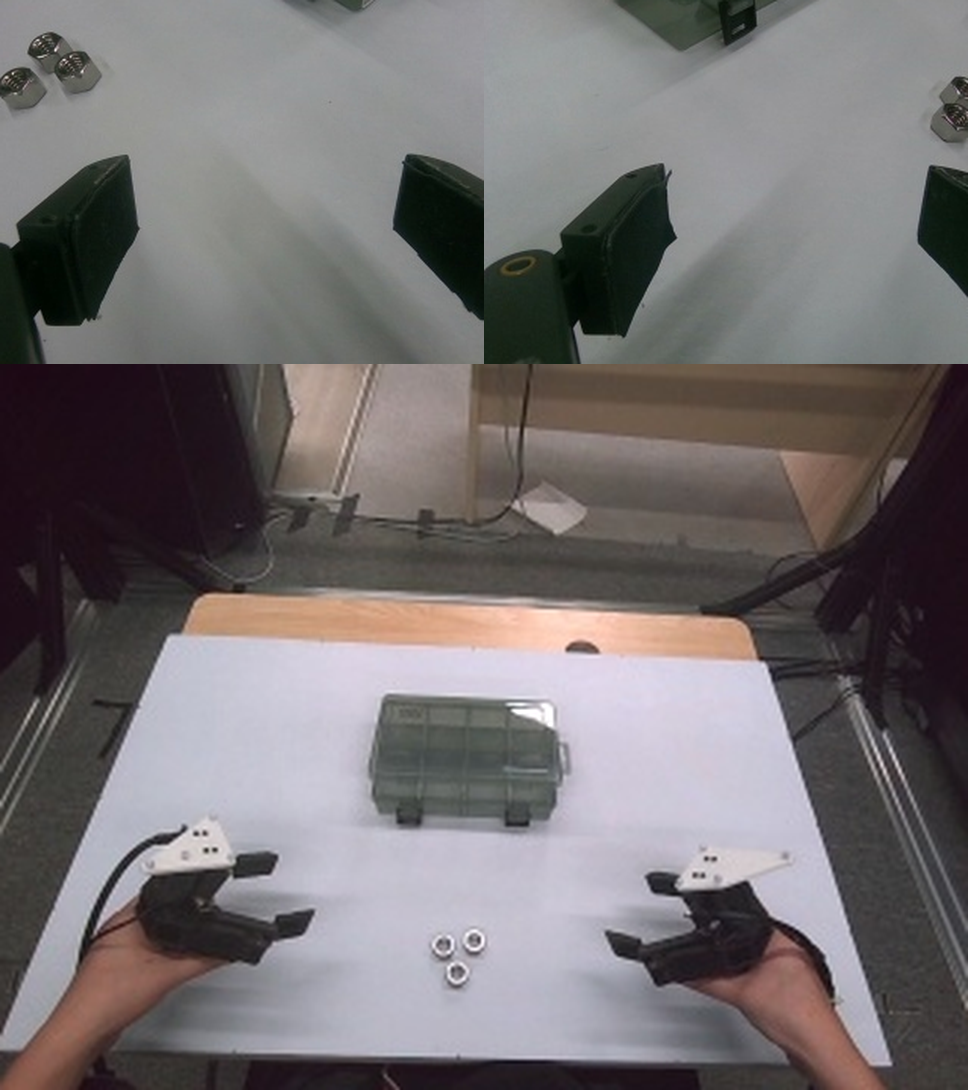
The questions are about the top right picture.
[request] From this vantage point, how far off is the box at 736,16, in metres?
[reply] 0.195 m
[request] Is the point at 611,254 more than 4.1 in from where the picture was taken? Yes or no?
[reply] no
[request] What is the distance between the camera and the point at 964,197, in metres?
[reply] 0.076 m
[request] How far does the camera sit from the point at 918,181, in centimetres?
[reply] 17.4 cm
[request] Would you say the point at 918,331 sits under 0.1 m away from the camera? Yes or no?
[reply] no
